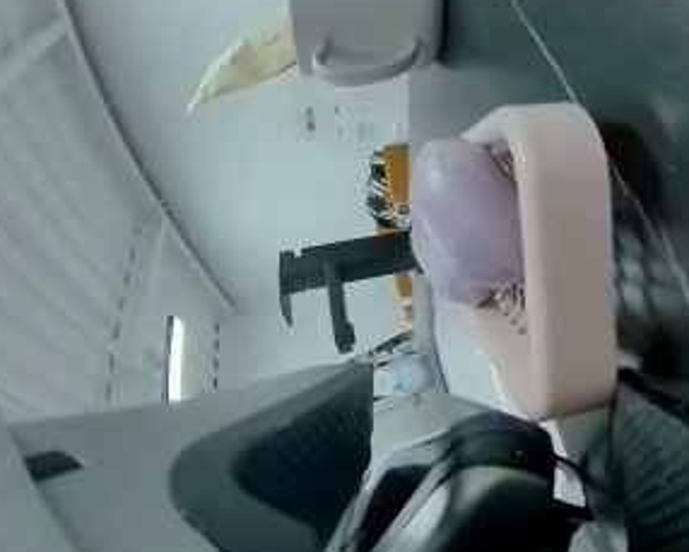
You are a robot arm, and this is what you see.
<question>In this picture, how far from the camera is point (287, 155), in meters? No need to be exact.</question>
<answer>3.42 meters</answer>
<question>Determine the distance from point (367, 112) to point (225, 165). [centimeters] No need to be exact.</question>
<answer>151 centimeters</answer>
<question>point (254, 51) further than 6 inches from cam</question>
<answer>yep</answer>
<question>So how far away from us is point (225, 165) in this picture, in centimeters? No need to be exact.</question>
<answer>346 centimeters</answer>
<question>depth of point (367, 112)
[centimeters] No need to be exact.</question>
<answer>271 centimeters</answer>
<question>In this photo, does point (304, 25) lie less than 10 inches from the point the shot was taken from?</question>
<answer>yep</answer>
